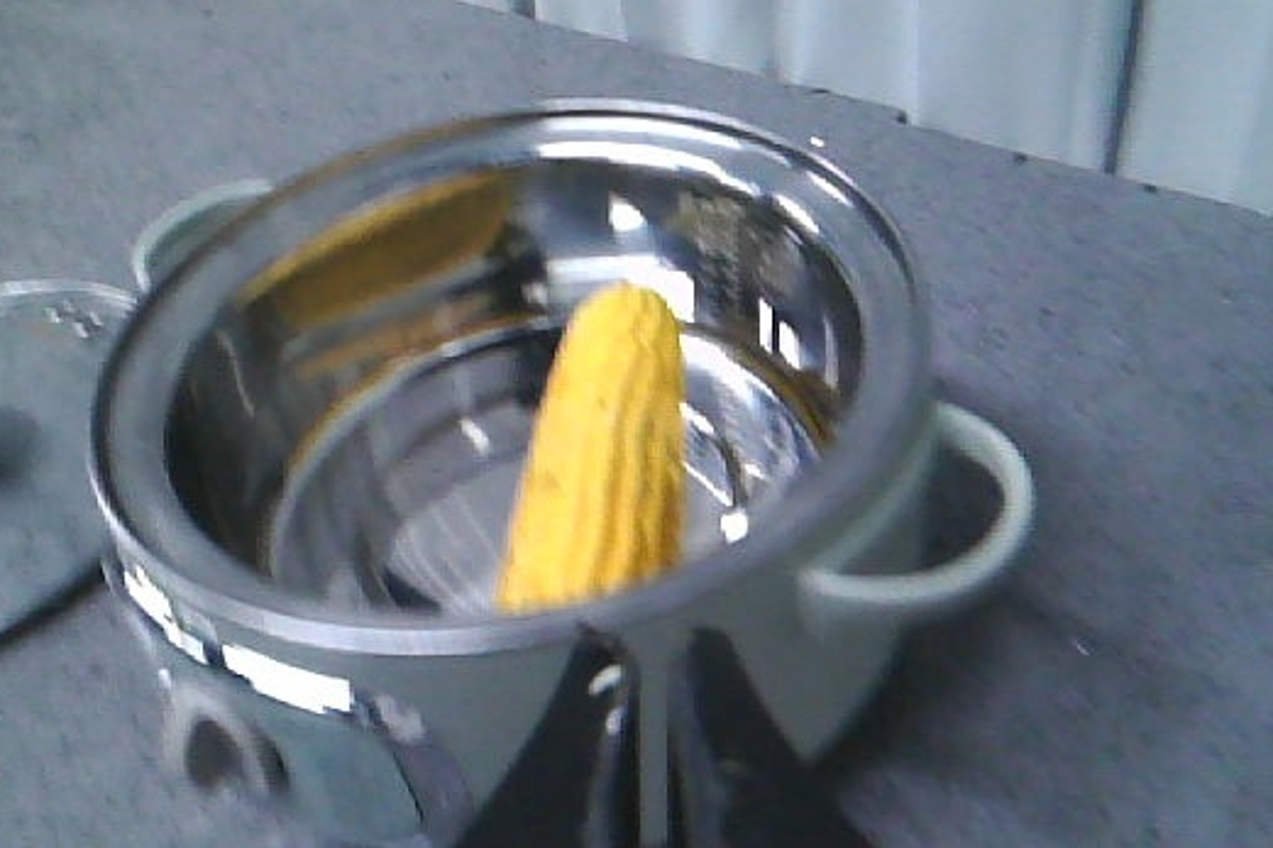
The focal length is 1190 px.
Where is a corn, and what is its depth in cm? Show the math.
Pixel: (597, 507)
Opposite edges: (531, 441), (682, 470)
Apparent span = sqrt((682 - 531)**2 + (470 - 441)**2) = 154 px
Actual span ~ 4.9 cm
Distance from the camera = focal length * actual span / apparent span = 1190 * 4.9 / 154 = 37.9 cm
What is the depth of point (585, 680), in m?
0.103
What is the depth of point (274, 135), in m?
0.707
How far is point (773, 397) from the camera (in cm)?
41.6
